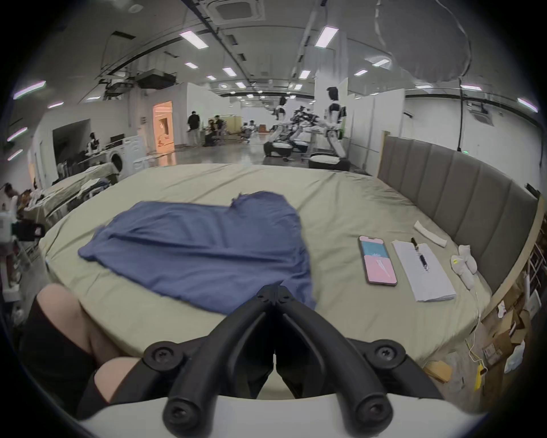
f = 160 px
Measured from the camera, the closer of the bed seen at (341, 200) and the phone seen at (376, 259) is the phone.
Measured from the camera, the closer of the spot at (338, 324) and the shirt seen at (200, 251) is the spot at (338, 324).
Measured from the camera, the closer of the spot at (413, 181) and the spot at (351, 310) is the spot at (351, 310).
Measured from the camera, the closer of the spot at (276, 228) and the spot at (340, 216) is the spot at (276, 228).
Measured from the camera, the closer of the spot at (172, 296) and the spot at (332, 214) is the spot at (172, 296).
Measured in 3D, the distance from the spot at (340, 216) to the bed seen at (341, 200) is 5.7 in.
